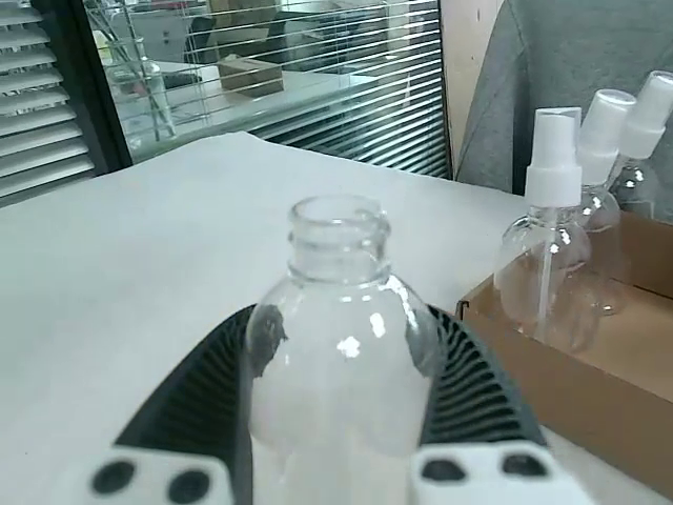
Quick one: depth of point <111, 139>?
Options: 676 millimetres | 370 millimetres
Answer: 676 millimetres
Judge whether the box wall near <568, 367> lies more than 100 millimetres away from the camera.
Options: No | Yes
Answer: Yes
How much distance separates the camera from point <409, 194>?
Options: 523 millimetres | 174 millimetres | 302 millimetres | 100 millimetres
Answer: 523 millimetres
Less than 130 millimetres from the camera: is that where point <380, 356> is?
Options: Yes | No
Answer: Yes
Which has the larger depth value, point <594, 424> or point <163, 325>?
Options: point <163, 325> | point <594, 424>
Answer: point <163, 325>
